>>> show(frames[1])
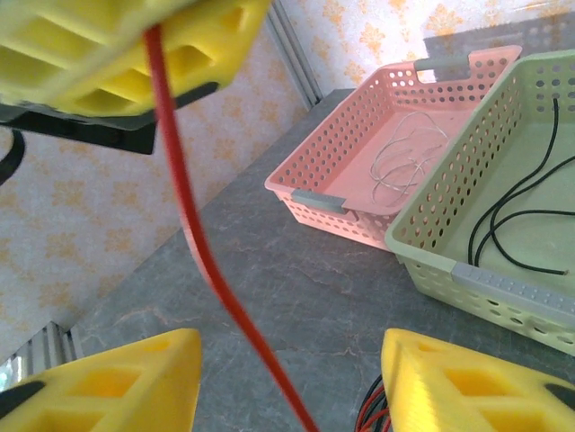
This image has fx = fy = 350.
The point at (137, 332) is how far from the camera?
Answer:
About 49.4 cm
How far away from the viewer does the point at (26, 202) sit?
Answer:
About 57.7 cm
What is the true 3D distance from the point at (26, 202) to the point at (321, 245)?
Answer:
About 49.8 cm
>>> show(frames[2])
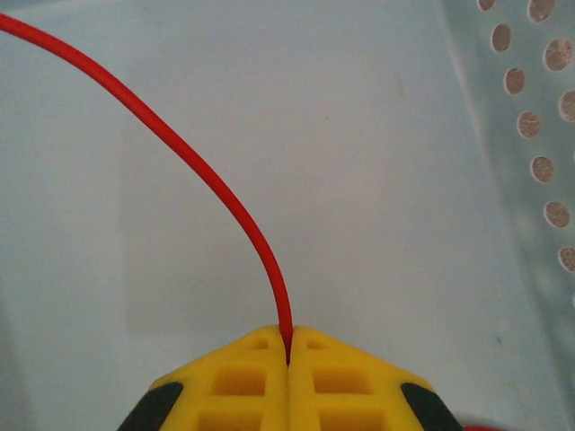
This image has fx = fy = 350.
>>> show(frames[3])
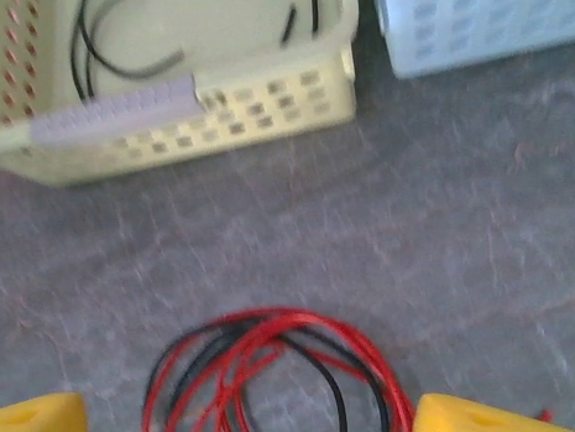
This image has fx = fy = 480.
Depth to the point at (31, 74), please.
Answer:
About 29.6 cm
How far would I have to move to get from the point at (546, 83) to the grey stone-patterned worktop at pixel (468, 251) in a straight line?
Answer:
About 8.7 cm
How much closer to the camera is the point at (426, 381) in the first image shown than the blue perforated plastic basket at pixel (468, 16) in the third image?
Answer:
13.4 cm
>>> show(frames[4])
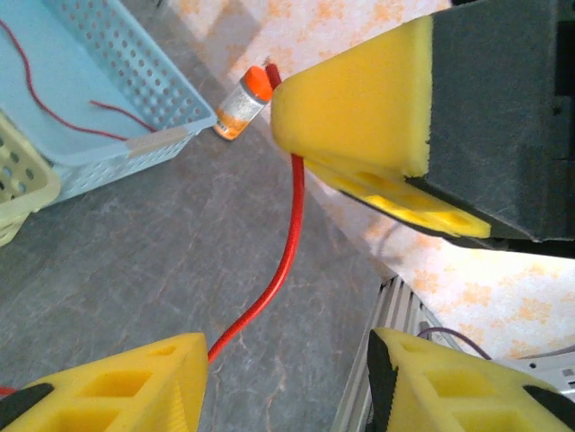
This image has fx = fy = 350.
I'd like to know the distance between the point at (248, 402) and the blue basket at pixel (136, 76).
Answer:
About 38.6 cm
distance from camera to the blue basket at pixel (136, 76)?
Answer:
About 42.6 cm
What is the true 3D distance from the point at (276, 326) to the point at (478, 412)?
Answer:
About 36.9 cm
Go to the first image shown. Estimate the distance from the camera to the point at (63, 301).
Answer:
About 64.3 cm
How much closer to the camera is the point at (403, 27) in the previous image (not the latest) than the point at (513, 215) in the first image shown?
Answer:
13.3 cm
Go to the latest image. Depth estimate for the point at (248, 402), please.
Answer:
About 33.3 cm
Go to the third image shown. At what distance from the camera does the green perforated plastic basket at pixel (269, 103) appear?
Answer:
About 22.1 cm
